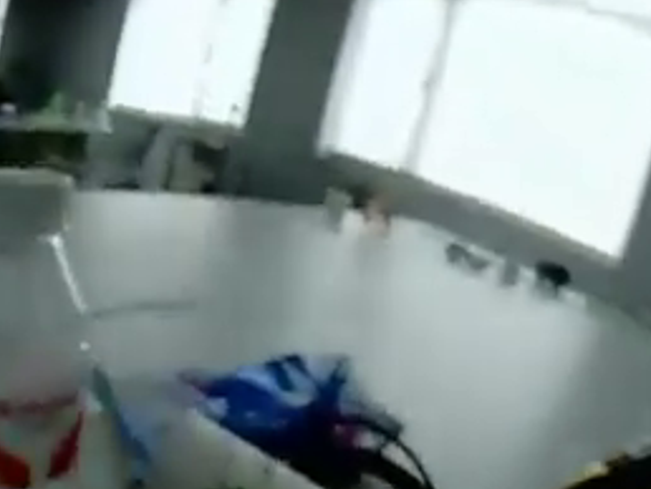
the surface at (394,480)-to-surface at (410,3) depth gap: 242 centimetres.
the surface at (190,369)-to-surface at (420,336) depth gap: 27 centimetres.
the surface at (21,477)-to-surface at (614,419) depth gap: 47 centimetres.
